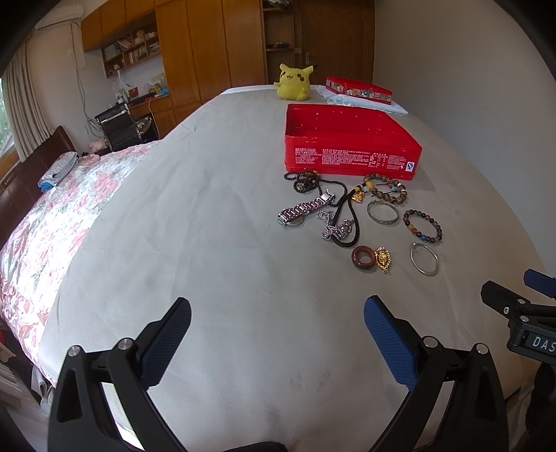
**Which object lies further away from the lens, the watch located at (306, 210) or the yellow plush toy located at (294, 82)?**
the yellow plush toy

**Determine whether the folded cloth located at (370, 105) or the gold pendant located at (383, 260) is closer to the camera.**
the gold pendant

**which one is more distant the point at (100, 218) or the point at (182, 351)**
the point at (100, 218)

